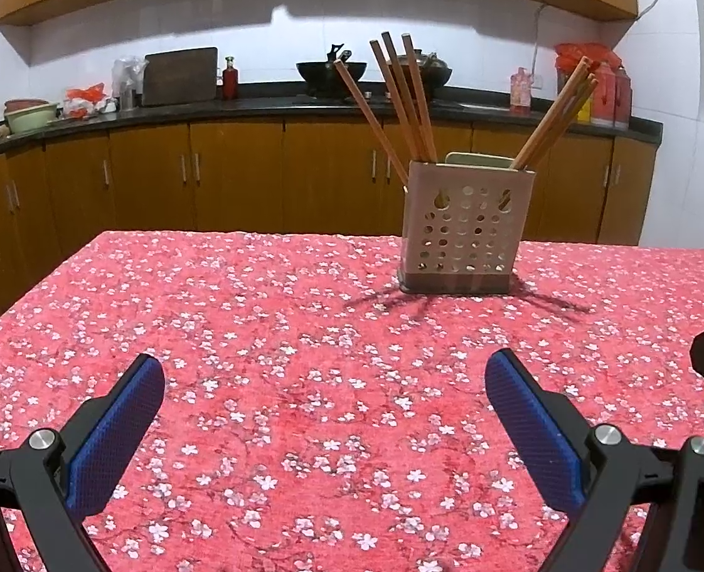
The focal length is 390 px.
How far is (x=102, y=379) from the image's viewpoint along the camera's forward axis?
0.262 metres

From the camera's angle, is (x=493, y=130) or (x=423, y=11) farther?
(x=423, y=11)

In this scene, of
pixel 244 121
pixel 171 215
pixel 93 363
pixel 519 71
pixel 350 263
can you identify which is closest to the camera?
pixel 93 363

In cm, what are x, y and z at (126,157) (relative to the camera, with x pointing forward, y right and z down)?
(133.5, -92.7, -51.4)

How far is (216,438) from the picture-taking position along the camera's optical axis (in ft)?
0.768

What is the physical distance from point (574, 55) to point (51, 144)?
2746mm

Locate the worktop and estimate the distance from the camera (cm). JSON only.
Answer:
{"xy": [226, 338], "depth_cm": 33.0}

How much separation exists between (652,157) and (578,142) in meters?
0.584

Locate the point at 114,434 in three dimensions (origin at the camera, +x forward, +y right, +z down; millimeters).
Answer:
(76, -56, 38)

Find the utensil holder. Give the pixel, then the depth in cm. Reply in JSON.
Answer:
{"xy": [463, 238], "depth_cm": 38.9}

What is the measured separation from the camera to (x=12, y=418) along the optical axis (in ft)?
0.655

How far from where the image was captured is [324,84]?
149.1 centimetres

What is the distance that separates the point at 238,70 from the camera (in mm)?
1706

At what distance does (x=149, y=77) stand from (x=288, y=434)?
205.5cm

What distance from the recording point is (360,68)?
4.840 feet

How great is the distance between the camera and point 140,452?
8.29 inches

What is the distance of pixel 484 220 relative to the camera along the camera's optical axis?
37.9 centimetres

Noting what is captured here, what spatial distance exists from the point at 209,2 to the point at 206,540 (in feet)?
7.168

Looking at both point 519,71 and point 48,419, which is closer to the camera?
point 48,419
